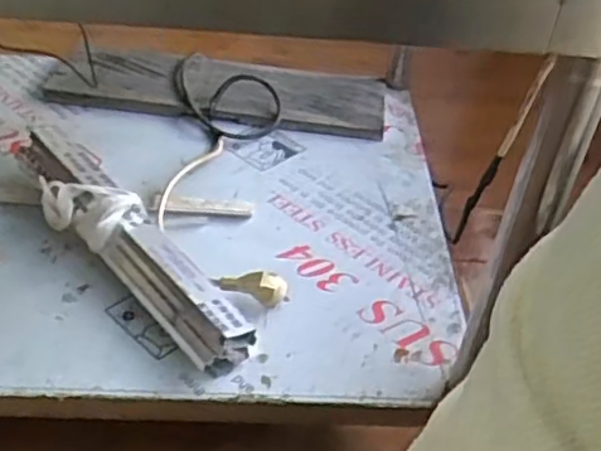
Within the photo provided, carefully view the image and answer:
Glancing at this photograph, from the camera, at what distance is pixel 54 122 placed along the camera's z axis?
3.650ft

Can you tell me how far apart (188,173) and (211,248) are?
0.527 feet

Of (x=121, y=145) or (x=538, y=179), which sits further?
(x=121, y=145)

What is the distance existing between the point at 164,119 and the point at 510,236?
2.214 ft

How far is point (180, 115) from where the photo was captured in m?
1.138

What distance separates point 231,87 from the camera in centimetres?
114.7

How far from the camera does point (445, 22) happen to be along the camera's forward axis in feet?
1.542

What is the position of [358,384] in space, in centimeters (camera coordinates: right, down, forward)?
(6.0, 16.4, 75.1)

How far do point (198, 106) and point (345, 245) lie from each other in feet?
1.206

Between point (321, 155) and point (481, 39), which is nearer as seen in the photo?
point (481, 39)

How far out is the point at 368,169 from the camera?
3.496ft

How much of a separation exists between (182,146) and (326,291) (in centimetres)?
35.9

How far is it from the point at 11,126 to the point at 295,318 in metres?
0.554

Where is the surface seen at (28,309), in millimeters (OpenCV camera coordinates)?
(-295, 91, 803)

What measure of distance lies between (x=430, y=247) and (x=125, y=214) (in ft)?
1.248

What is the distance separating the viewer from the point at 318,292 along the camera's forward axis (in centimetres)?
84.6

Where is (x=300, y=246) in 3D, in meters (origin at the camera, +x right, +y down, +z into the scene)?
(0.000, 0.026, 0.913)

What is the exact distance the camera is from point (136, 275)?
81.3 cm

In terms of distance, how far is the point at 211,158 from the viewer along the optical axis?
1.022 m

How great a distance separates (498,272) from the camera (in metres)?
0.623

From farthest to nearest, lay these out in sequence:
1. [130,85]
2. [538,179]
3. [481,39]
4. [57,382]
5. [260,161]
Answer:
[130,85] → [260,161] → [57,382] → [538,179] → [481,39]

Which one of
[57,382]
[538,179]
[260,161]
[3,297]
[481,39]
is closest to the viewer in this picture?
[481,39]

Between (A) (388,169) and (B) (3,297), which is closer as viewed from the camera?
(B) (3,297)
